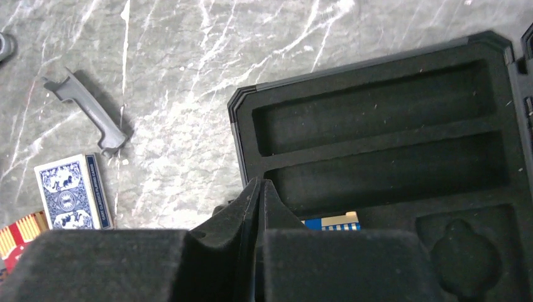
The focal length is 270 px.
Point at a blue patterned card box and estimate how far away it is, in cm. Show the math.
Position in the image: (69, 179)
Edge pixels: (43, 204), (103, 189)
Apparent size = sqrt((103 - 43)**2 + (204 - 189)**2) = 62 px
Actual size ~ 6.9 cm
Distance = focal length * actual size / apparent size = 270 * 6.9 / 62 = 30.0 cm
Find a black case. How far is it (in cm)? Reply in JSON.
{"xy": [387, 138], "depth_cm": 20.2}
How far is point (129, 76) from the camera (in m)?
0.298
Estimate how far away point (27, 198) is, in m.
0.330
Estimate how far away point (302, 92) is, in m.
0.213
